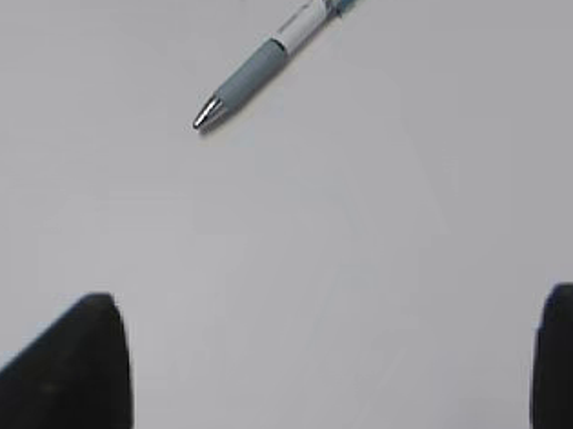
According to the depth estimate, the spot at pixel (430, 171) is 36.7 cm from the camera.
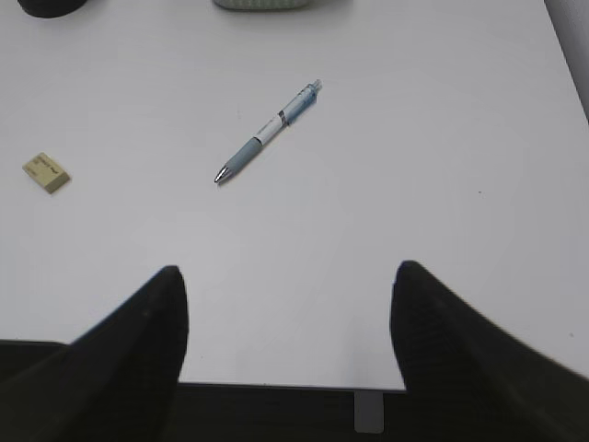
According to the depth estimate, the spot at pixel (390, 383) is 30.4 cm from the camera.
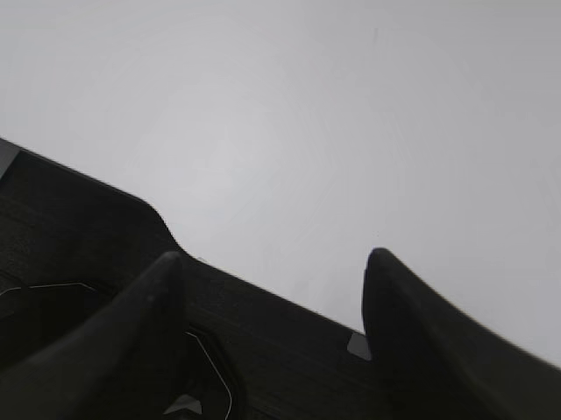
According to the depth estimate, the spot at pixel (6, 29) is 36.0 cm from the camera.
